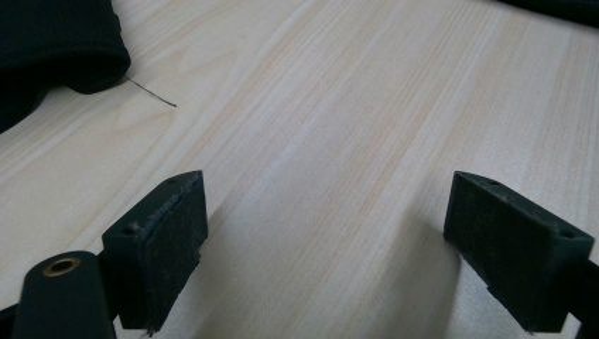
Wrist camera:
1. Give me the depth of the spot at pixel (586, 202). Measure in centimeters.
Approximately 11.0 cm.
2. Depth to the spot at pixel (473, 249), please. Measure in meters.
Approximately 0.081 m.
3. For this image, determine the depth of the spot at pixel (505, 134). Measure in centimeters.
Approximately 12.4 cm.
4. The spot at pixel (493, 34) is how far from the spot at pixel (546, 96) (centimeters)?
Approximately 4.1 cm.
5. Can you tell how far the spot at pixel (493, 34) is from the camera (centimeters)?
Approximately 15.2 cm.
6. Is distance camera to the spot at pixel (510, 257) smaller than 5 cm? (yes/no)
No.
